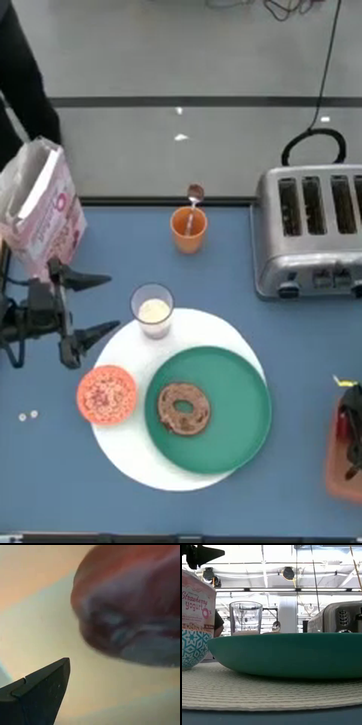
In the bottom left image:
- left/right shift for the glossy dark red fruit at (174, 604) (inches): right 0.6
